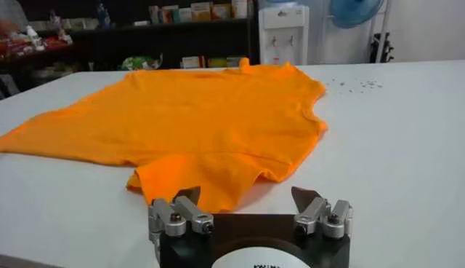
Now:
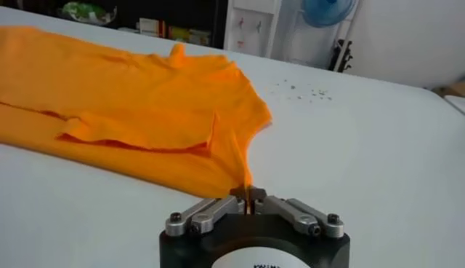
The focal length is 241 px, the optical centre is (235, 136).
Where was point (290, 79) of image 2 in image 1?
[337, 78]
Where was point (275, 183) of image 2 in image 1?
[347, 157]
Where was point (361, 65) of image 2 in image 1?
[405, 54]
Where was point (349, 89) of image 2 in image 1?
[397, 75]
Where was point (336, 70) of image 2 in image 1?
[378, 62]
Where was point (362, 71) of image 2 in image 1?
[405, 58]
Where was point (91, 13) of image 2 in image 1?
[143, 63]
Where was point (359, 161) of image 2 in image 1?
[421, 131]
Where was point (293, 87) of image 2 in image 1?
[342, 84]
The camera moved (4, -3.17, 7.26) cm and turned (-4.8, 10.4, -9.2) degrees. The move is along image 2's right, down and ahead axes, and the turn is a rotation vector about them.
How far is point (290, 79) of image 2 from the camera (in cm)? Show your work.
Same point in image 1: (337, 78)
Lens distortion: small
With the camera's turn undone = (337, 78) rotated by (4.8, -10.4, 9.2) degrees = (299, 74)
Parallax in x = 299 - 290 = 9 px, too small to triangulate
Depth ≈ 49.6 cm
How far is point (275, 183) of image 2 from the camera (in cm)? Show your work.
Same point in image 1: (347, 157)
Lens distortion: small
With the camera's turn undone = (347, 157) rotated by (4.8, -10.4, 9.2) degrees = (294, 149)
Parallax in y = 149 - 183 = -34 px
Pixels from centre = 149 - 136 = 13 px
Depth = (focal length * move down - pixels from centre * move ahead) / parallax = (241 * (-3.17) - 13 * 7.26) / (-34) = (-763.97 - 94.38) / (-34) = -858.35 / (-34) = 25.2 cm
